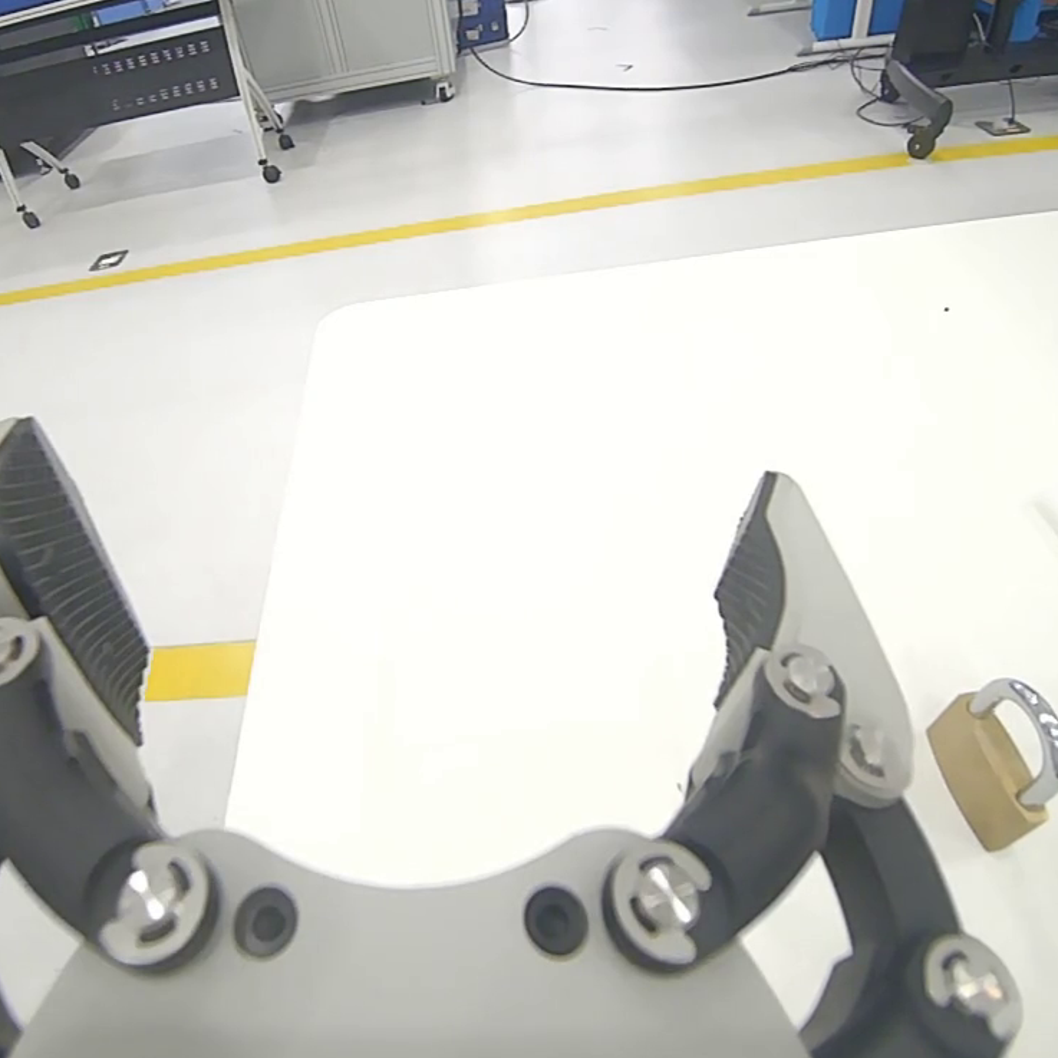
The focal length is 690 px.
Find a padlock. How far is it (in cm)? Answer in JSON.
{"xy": [1002, 762], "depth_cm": 21.8}
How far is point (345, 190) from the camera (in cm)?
236.9
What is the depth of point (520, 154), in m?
2.375
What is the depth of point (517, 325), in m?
0.478
